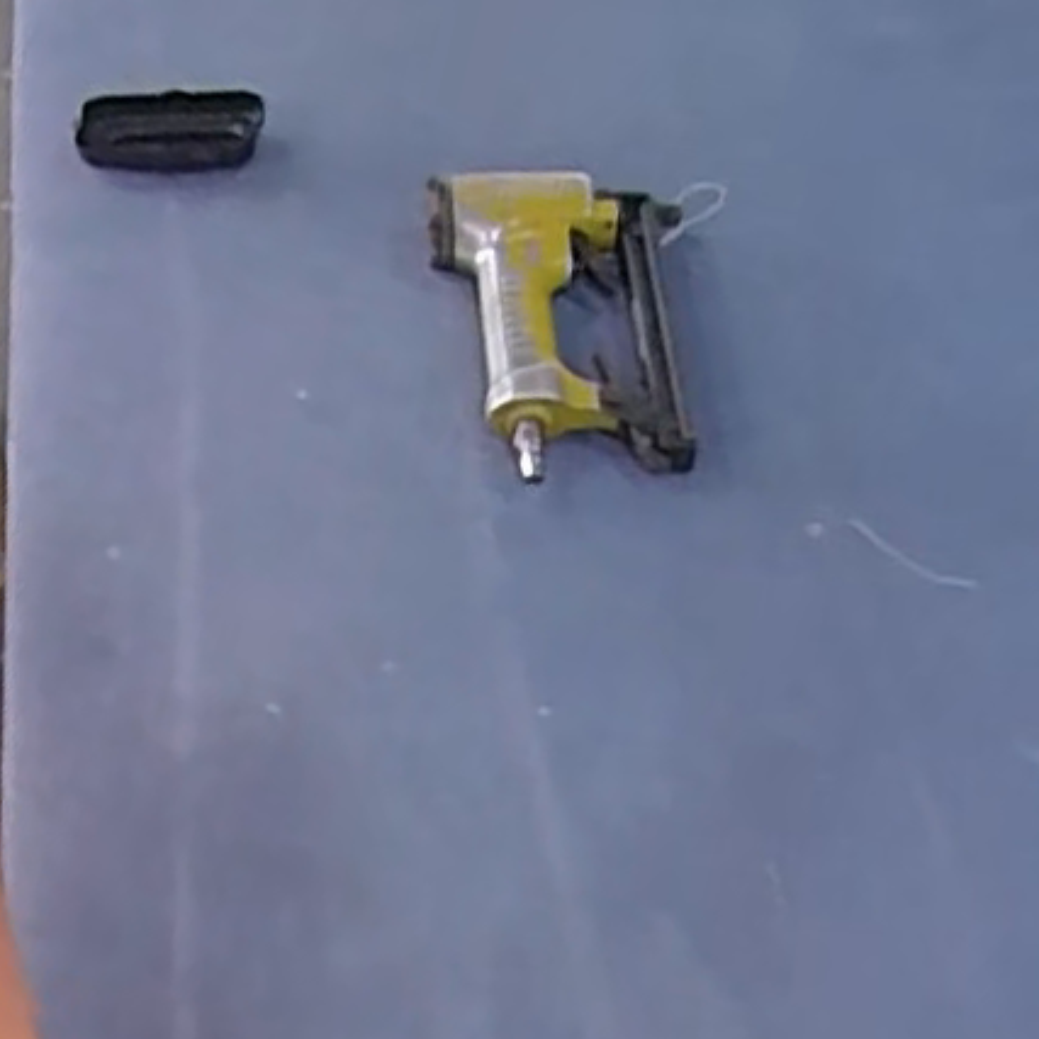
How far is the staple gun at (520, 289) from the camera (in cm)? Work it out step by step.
Opposite edges: (537, 171), (537, 485)
Physical span ~ 16.5 cm
Span in pixels = 485 - 171 = 314 px
Focal length ~ 1520 px
Depth = focal length * physical span / span in pixels = 1520 * 16.5 / 314 = 79.9 cm
